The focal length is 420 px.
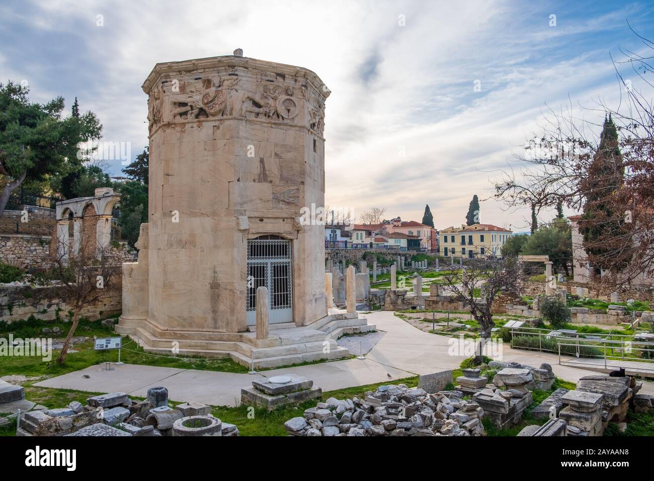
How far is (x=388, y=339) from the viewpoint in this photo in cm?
1459

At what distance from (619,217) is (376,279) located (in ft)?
126

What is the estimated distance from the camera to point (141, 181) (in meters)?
35.9

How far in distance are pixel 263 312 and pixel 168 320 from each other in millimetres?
3408

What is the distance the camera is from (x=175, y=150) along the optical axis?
12.8m

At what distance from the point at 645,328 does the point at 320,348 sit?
46.1 ft

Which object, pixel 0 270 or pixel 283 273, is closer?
pixel 283 273

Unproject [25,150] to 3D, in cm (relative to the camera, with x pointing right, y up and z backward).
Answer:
(-1787, 532, -2478)

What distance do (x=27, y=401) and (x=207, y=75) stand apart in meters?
9.60

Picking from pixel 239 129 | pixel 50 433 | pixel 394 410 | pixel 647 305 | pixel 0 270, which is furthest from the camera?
pixel 647 305

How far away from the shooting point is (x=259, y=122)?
12.8m

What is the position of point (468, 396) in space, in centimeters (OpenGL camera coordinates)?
(277, -306, -820)

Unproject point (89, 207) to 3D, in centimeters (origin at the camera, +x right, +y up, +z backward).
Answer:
(-1402, 198, -2472)

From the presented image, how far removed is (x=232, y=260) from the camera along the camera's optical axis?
40.4ft

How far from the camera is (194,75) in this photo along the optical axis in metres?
12.8

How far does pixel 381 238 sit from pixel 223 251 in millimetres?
65897

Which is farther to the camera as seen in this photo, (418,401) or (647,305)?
(647,305)

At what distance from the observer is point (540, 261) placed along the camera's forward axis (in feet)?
129

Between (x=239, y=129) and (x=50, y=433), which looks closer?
(x=50, y=433)

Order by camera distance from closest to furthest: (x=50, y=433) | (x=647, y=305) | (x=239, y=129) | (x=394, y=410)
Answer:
(x=50, y=433)
(x=394, y=410)
(x=239, y=129)
(x=647, y=305)

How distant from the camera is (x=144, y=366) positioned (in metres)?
10.9

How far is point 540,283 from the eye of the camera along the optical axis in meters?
32.2

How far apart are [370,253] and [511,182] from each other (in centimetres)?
5002
